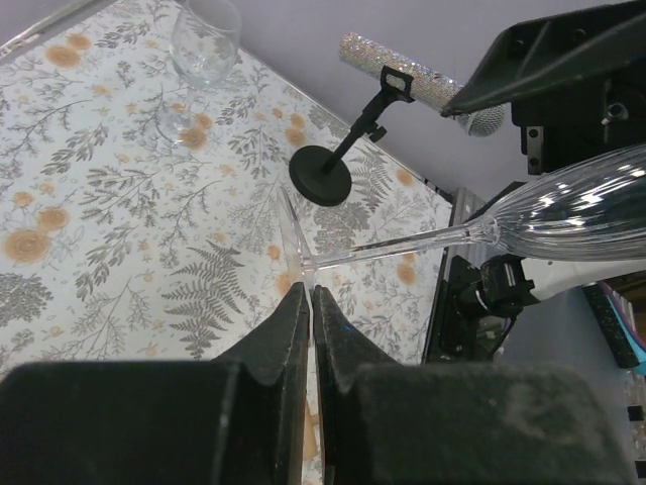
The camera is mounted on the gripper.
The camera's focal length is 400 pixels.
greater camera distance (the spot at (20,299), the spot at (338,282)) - The spot at (338,282)
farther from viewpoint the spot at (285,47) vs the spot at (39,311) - The spot at (285,47)
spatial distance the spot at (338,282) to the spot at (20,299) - 39.1 cm
